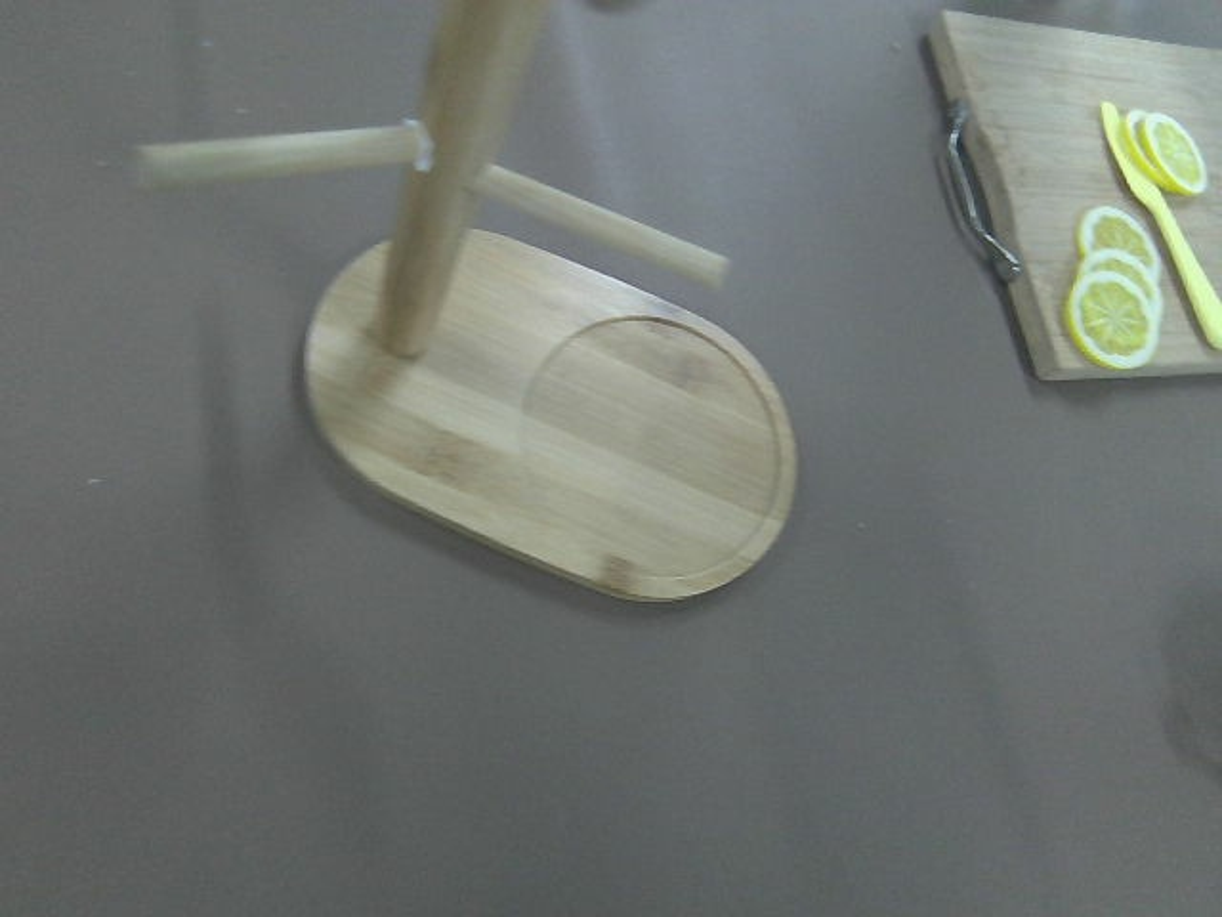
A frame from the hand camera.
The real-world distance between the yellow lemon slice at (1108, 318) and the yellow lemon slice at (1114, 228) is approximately 6.9 cm.
